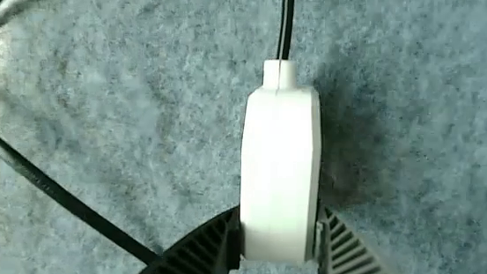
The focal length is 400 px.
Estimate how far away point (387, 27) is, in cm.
12.6
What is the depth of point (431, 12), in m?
0.123
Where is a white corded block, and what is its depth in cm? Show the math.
Position in the image: (280, 163)
Edge pixels: (277, 261), (284, 59)
Apparent size = sqrt((284 - 277)^2 + (261 - 59)^2) = 202 px
Physical size: about 6.1 cm
Distance from the camera = focal length * physical size / apparent size = 400 * 6.1 / 202 = 12.1 cm
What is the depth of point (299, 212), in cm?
11.7
